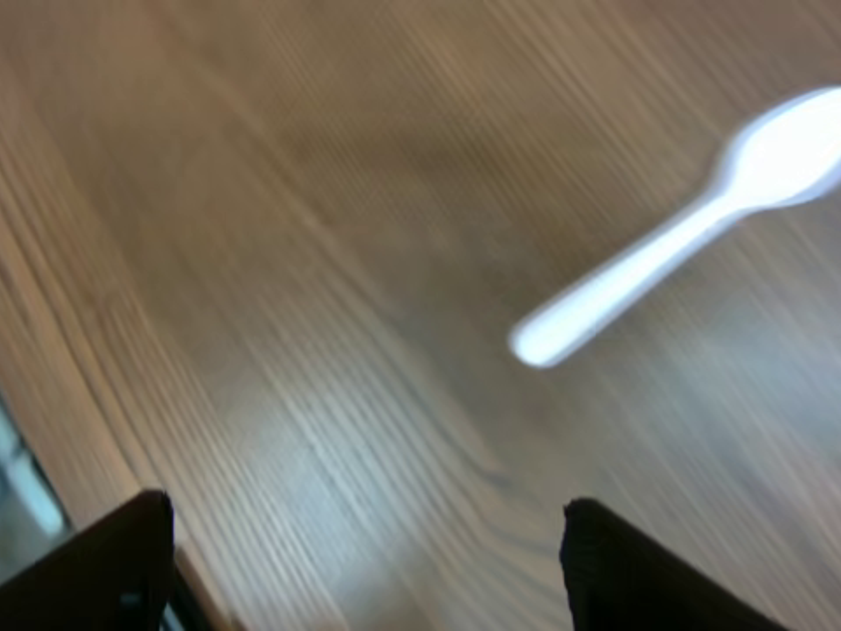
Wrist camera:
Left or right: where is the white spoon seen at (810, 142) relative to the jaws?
right
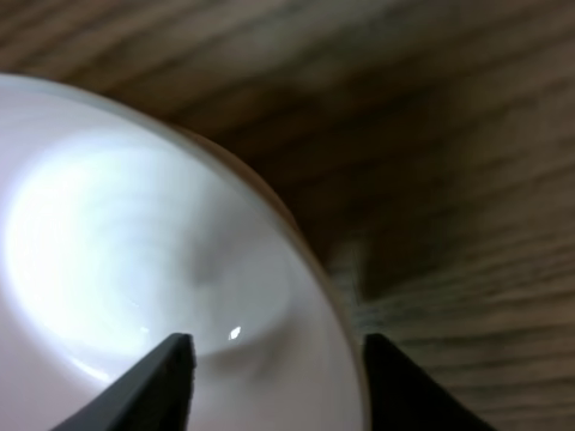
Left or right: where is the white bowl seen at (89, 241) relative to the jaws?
left
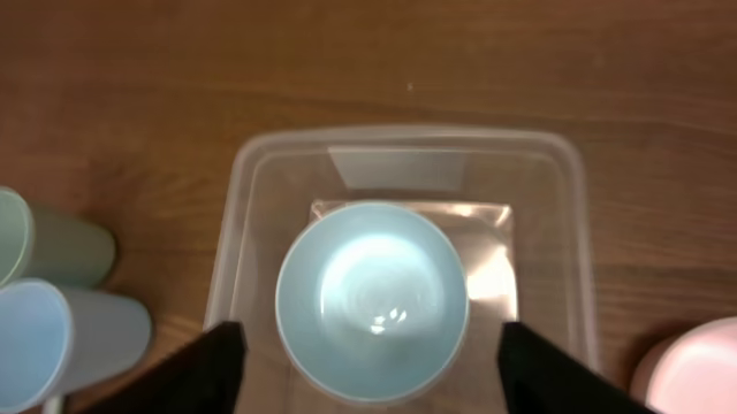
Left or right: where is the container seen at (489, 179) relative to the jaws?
right
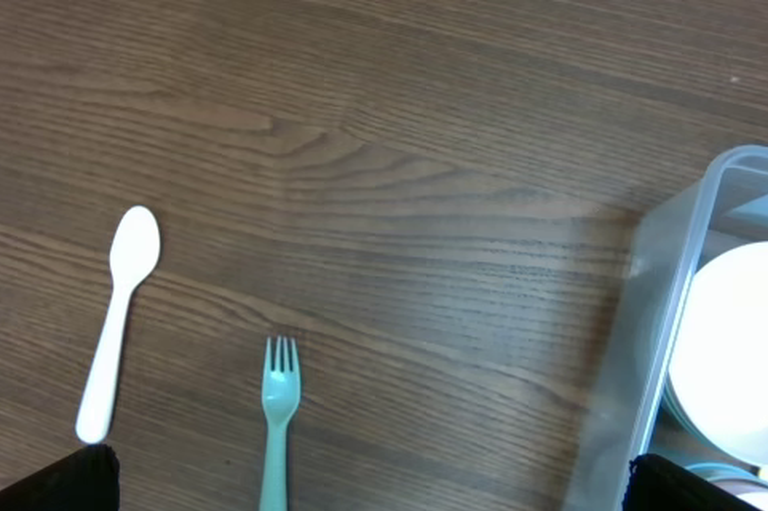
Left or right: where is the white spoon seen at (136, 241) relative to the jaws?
left
